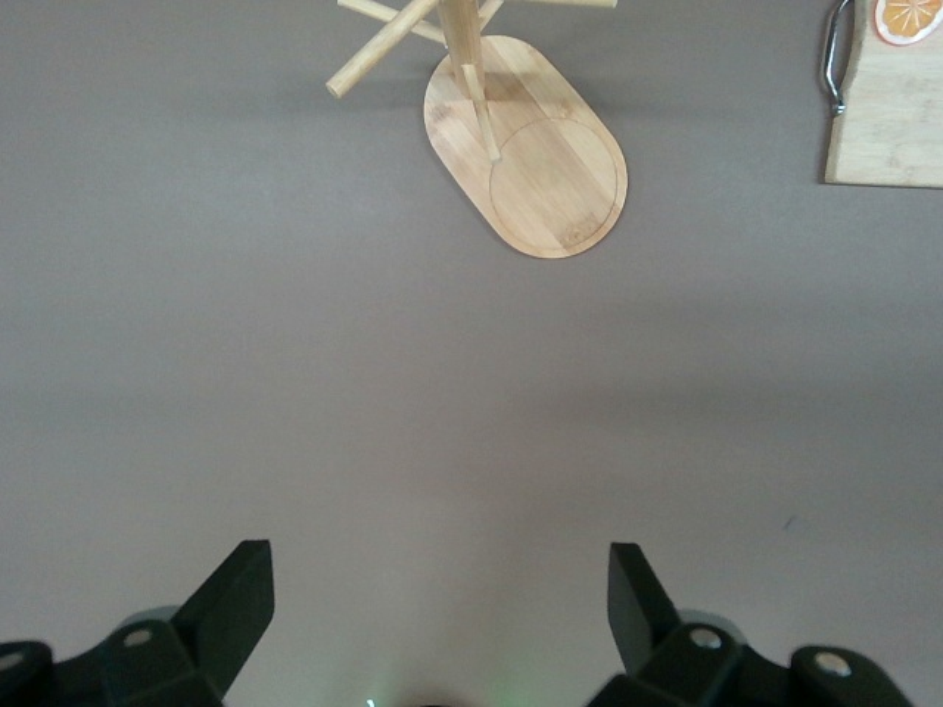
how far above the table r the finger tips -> 0.423 m.
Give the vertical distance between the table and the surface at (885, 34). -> 0.017 m.
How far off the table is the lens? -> 0.570 m.
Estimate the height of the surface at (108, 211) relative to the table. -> 0.000 m.
